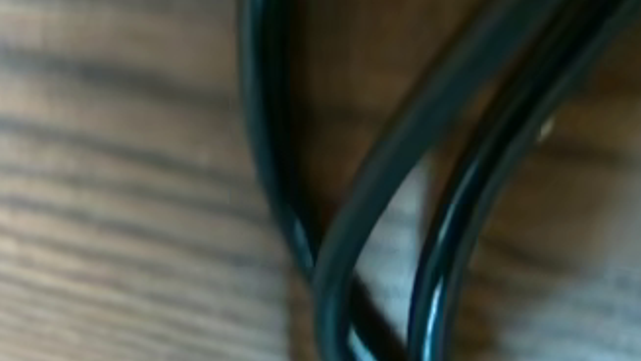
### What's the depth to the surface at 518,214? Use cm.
6.8 cm.

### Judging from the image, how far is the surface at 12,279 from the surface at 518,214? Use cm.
7.4 cm.

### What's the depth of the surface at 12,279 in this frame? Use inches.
3.8 in.

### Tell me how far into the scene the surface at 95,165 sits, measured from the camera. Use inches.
3.2 in.

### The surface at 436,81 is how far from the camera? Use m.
0.061 m.

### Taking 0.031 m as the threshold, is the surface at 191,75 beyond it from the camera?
Yes.

